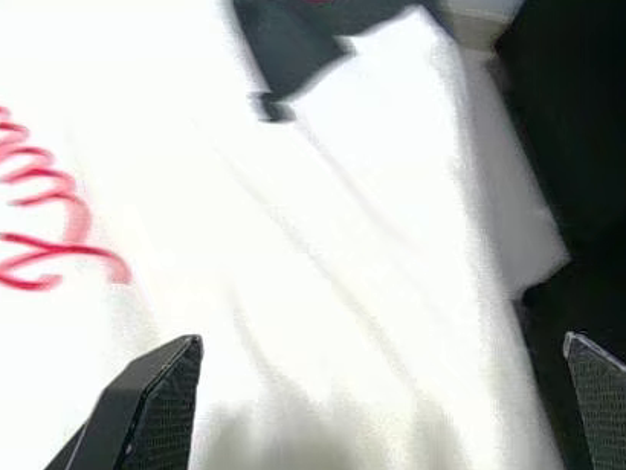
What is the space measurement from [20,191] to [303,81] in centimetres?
14.2

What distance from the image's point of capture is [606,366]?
0.307 feet

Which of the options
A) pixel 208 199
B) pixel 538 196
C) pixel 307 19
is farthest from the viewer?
pixel 538 196

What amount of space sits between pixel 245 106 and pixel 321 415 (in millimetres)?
161

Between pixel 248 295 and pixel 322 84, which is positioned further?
pixel 322 84

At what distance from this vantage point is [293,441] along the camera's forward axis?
0.215 metres

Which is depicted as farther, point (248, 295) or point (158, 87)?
point (158, 87)

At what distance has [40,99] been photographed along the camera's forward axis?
281mm

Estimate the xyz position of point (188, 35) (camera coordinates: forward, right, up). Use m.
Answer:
(0.327, -0.064, 0.103)

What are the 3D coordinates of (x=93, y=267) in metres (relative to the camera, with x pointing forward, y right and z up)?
(0.240, -0.084, -0.013)

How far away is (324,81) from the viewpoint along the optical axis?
1.032 feet

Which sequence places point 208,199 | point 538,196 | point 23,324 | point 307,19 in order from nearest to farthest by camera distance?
point 23,324, point 208,199, point 307,19, point 538,196

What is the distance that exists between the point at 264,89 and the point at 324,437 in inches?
6.88

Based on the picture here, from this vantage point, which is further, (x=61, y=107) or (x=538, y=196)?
(x=538, y=196)

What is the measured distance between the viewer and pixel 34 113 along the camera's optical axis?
27.5cm

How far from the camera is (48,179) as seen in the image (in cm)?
25.7

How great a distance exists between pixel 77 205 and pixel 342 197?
4.39 inches

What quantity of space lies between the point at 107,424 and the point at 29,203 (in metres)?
0.191

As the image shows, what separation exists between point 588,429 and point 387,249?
0.165 metres

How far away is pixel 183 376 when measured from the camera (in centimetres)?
10.2

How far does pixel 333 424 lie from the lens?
8.75 inches

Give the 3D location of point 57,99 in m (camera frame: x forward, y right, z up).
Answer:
(0.284, -0.114, 0.060)

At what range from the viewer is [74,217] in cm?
25.0
